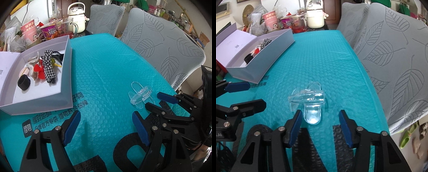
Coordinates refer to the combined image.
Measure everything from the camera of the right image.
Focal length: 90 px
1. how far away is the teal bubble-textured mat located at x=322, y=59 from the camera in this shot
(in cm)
20.2 cm
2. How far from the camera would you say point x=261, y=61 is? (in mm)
175 mm
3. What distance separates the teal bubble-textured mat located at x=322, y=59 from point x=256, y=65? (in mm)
163 mm
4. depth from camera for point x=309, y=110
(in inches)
5.0 in
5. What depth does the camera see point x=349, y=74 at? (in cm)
16.6 cm
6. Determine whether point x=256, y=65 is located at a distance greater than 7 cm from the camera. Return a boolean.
true
